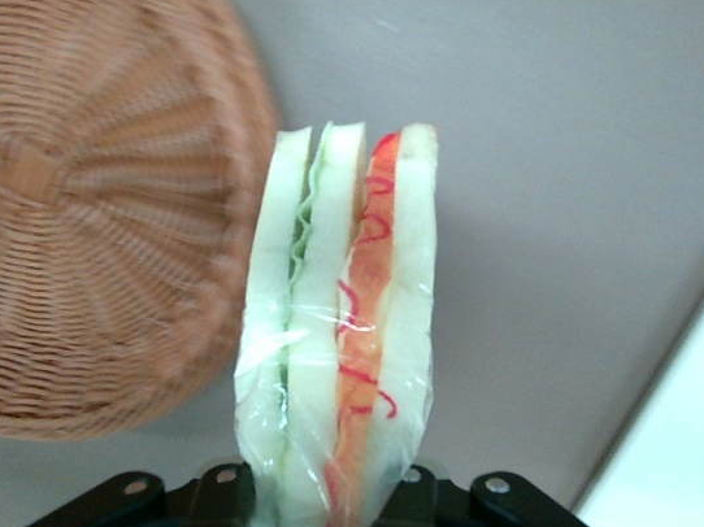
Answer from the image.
Query: Point column 651, row 510 nearer to the lens than the sandwich seen at column 339, row 343?
Result: no
Query: What's the depth to point column 451, row 432? Give it in centimetres.
Result: 33.8
Query: What is the direct line distance between the sandwich seen at column 339, row 343 and point column 451, row 432? Give it in centimetres.
Result: 24.7
